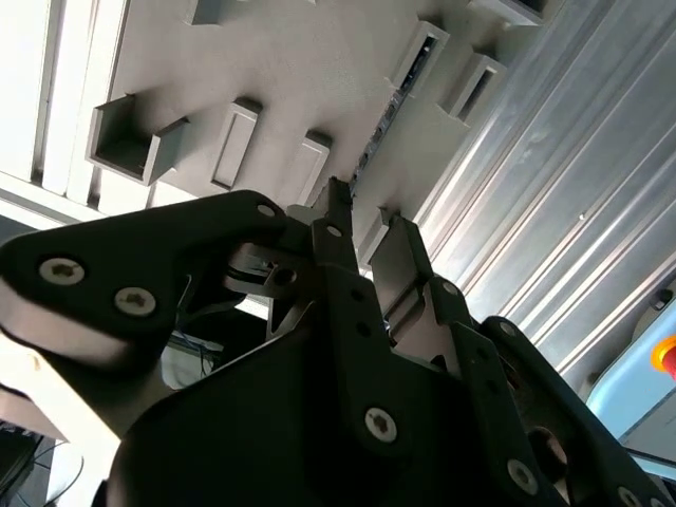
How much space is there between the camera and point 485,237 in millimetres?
300

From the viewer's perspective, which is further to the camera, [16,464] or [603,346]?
[16,464]

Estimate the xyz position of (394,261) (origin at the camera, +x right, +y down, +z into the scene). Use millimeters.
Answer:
(20, 4, 147)

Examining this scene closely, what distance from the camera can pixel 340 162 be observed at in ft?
0.890

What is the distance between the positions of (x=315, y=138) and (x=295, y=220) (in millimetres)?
150

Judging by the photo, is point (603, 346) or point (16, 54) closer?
point (16, 54)

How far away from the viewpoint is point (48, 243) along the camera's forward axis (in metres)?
0.072

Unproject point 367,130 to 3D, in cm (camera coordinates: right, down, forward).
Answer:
(1.9, -7.4, 26.1)

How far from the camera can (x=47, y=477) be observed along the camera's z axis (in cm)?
196.4

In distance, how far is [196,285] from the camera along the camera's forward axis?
0.325 ft

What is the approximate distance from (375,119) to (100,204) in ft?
0.677

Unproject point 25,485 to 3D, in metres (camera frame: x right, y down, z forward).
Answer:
(-1.493, 1.130, 1.991)

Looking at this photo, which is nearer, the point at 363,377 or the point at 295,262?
the point at 363,377

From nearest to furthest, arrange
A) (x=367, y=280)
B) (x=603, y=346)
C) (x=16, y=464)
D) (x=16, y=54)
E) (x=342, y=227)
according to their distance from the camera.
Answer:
(x=367, y=280) → (x=342, y=227) → (x=16, y=54) → (x=603, y=346) → (x=16, y=464)

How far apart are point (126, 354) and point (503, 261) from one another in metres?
0.290

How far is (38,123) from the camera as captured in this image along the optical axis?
275 millimetres

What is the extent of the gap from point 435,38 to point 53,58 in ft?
0.748

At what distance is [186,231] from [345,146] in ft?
0.620

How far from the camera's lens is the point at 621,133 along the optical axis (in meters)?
0.260

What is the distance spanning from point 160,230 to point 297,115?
7.39 inches

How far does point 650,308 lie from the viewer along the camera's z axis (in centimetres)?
31.2

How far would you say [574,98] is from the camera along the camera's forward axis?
25.1cm

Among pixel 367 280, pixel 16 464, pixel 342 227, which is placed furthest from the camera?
pixel 16 464
